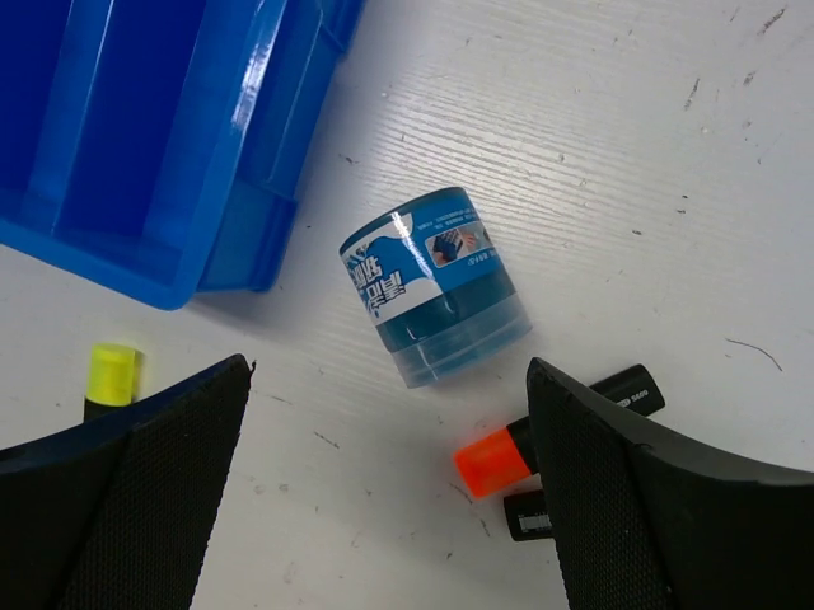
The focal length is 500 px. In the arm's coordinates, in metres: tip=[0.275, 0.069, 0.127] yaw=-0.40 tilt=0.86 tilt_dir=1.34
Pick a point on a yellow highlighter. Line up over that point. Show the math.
Yellow highlighter: pixel (115, 362)
Going straight down, the gripper lands at: (415, 349)
Offset right in the image ≈ -0.185 m
Offset up in the image ≈ -0.020 m
Image right, in the arm's axes = (cos(yaw), sin(yaw)) = (cos(-0.40), sin(-0.40)) = (0.921, -0.389)
Image up, in the arm's axes = (-sin(yaw), cos(yaw)) = (0.389, 0.921)
Move = offset right × image right + offset up × image up = -0.185 × (0.921, -0.389) + (-0.020) × (0.389, 0.921) = (-0.178, 0.054) m
Goal = tip + move = (0.275, 0.069) + (-0.178, 0.054) = (0.097, 0.123) m
Length of the move = √((-0.178)² + 0.054²) = 0.186 m
Lined up before moving (within 0.02 m)? 0.186 ≥ 0.02, so no
